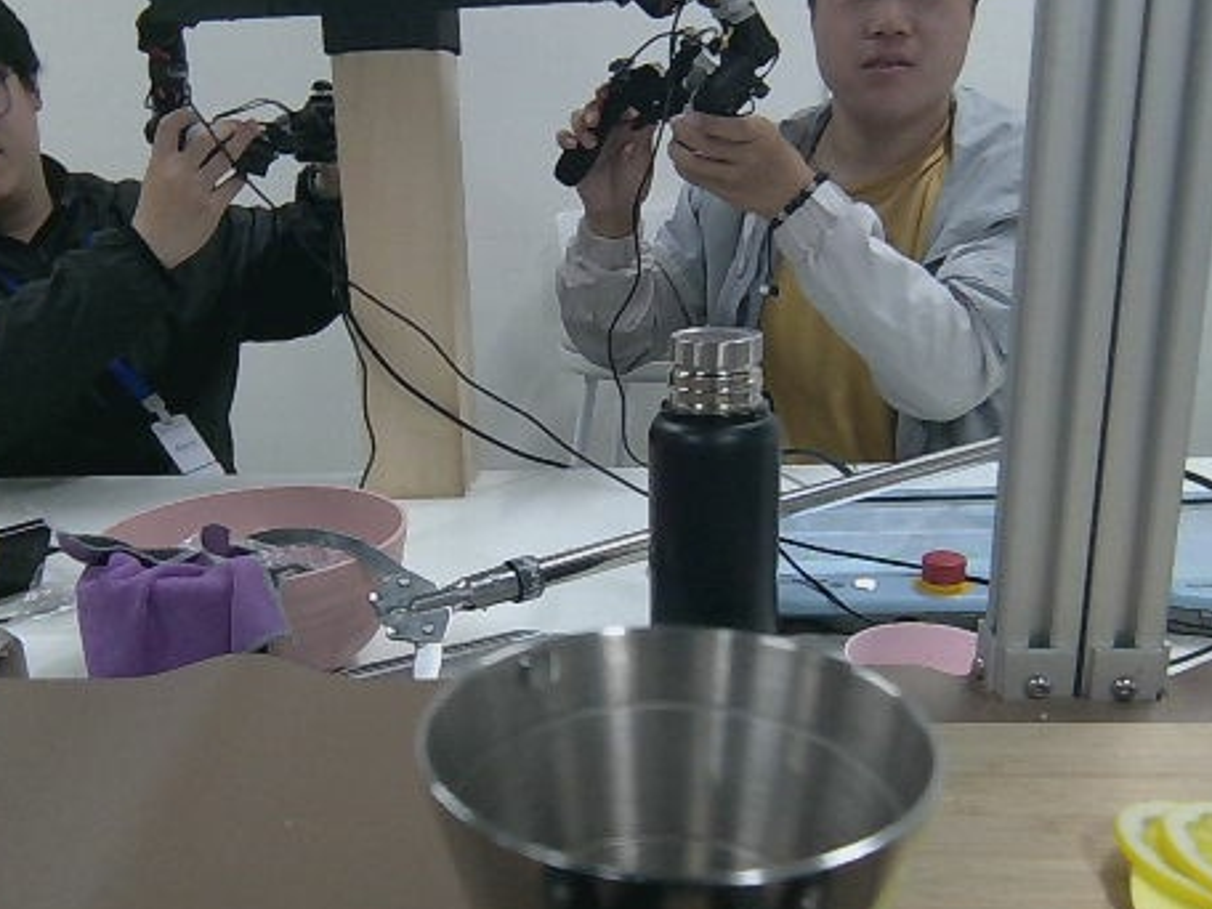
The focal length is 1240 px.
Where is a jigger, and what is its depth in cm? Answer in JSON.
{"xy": [681, 806], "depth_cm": 17.5}
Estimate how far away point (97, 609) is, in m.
0.678
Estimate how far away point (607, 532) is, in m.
1.031
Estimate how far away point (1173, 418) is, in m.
0.453
